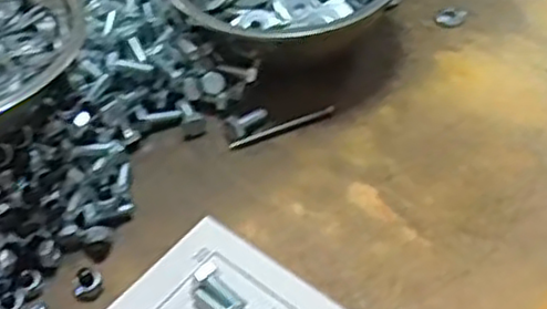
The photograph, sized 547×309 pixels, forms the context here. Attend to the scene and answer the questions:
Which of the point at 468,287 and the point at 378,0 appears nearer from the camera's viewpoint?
the point at 468,287

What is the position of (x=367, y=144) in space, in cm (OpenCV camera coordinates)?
(6.4, -0.6, 53.8)

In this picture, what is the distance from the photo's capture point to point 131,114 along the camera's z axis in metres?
0.533

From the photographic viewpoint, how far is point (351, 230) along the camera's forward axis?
1.600ft

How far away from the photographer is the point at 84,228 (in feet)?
1.540

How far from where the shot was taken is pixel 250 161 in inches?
20.56

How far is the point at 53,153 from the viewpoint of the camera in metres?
0.476

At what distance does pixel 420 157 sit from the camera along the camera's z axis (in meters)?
0.530

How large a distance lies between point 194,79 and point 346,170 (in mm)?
126

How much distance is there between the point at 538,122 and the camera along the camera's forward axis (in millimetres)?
557

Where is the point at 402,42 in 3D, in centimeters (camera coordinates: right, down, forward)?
(9.9, -8.6, 61.0)

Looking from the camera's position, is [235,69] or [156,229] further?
[235,69]

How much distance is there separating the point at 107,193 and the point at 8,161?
0.213 ft

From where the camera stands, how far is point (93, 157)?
487mm

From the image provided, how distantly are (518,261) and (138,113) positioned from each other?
0.268 meters

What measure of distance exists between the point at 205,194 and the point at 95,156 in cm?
7.6

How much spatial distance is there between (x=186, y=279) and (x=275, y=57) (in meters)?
0.194

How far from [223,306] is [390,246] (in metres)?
0.120

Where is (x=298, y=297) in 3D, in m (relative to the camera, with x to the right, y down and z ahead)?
(0.014, 0.082, 0.435)

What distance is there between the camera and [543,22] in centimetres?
62.7
